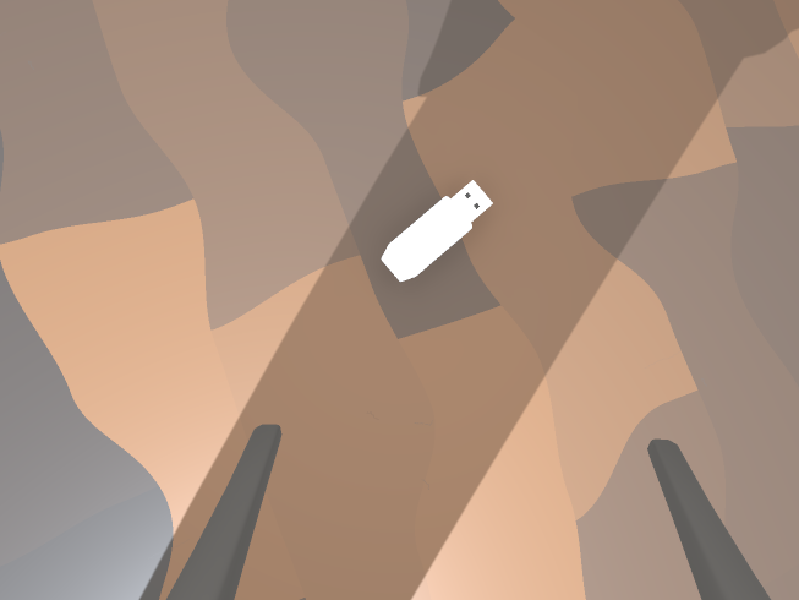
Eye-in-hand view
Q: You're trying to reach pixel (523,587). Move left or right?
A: right
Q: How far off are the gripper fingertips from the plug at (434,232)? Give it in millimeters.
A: 98 millimeters
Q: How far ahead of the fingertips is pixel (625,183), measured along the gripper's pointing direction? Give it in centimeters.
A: 12.2 centimeters
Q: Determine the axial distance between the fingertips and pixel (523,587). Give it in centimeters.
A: 2.4 centimeters
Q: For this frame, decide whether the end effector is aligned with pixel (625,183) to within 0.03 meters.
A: nope
